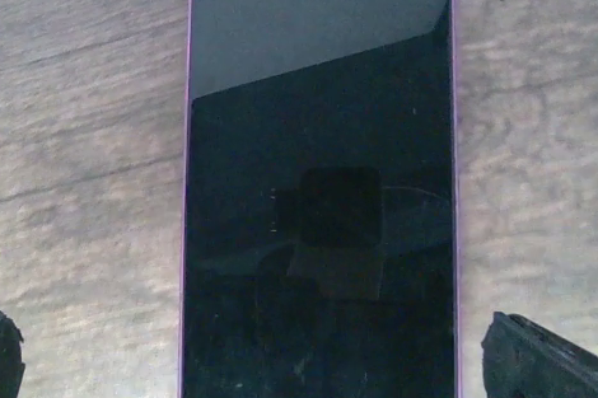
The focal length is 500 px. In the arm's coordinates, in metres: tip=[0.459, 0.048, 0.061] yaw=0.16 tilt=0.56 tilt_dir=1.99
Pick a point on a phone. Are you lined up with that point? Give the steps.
Phone: at (319, 295)
Where the gripper would land: (274, 305)
Gap right in the picture: about 0.013 m
Gap up in the picture: about 0.003 m
Picture right, in the arm's axes = (cos(yaw), sin(yaw)) = (cos(0.16), sin(0.16)) = (0.987, 0.159)
Picture up, in the arm's axes = (-sin(yaw), cos(yaw)) = (-0.159, 0.987)
Move = gap right * picture right + gap up * picture up = 0.013 * (0.987, 0.159) + 0.003 * (-0.159, 0.987) = (0.012, 0.005) m
Target = tip + move = (0.459, 0.048) + (0.012, 0.005) = (0.471, 0.053) m
Length of the move = sqrt(0.012^2 + 0.005^2) = 0.013 m
Lined up (within 0.02 m)? 0.013 < 0.02, so yes
